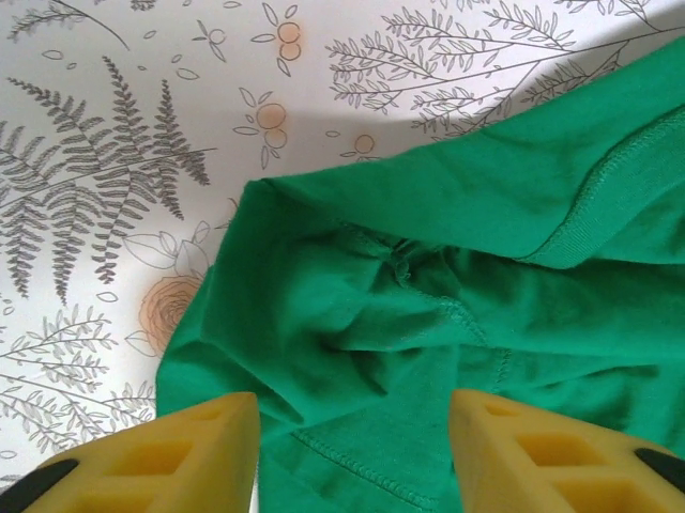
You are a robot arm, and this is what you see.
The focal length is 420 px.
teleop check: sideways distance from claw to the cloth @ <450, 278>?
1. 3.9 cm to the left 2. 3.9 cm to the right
2. 3.9 cm to the right

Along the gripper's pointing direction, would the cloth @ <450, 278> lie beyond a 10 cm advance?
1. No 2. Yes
1. No

